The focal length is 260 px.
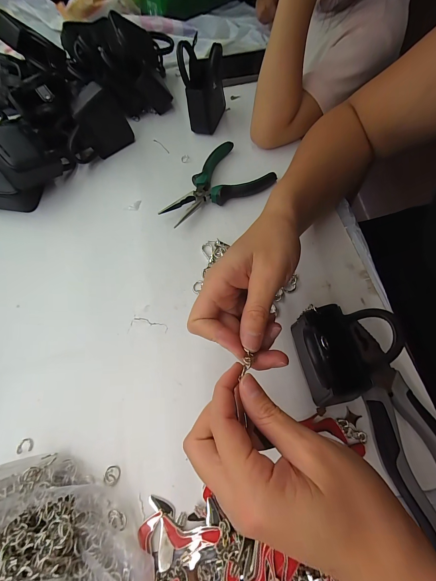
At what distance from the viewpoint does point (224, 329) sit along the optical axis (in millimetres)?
181

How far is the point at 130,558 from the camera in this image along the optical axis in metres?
0.185

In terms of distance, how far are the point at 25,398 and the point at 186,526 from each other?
0.631 ft

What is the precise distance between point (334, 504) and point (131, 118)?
0.535 metres

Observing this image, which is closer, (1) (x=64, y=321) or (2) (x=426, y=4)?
(1) (x=64, y=321)

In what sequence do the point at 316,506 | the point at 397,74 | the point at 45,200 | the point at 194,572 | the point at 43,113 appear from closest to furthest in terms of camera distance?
the point at 316,506 < the point at 194,572 < the point at 397,74 < the point at 43,113 < the point at 45,200

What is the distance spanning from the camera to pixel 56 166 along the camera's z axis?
0.349 meters

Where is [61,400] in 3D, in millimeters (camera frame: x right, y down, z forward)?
(-153, 108, 254)

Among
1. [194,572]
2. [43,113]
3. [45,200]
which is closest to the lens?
[194,572]

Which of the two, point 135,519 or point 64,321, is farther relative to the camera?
point 64,321

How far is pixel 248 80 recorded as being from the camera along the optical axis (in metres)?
0.449

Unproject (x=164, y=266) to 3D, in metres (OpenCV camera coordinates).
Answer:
(-0.065, -0.030, 0.315)

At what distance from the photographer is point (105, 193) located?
14.68 inches

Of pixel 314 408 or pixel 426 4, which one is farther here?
pixel 426 4

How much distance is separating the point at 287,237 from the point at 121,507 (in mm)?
256

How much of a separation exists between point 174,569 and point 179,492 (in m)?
0.047

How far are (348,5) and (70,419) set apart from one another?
0.598 metres

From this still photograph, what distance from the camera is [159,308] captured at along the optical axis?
288 millimetres

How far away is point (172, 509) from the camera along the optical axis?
0.692 ft

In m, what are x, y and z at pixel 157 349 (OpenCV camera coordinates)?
(-0.062, 0.061, 0.268)

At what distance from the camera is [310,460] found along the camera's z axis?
0.417ft

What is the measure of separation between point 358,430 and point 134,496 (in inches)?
7.90

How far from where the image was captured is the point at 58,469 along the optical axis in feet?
0.722
